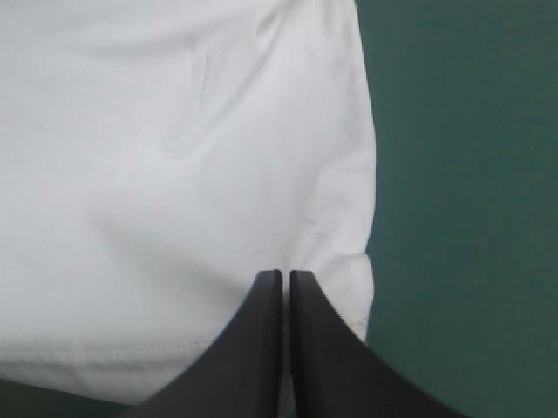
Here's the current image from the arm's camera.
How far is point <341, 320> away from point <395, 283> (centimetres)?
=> 20.7
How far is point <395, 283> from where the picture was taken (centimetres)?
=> 28.6
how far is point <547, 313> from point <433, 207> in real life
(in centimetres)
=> 9.4
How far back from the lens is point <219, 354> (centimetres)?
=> 7.8
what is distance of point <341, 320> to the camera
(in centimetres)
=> 9.2
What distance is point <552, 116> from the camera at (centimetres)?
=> 30.5
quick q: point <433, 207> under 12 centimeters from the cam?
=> Nope
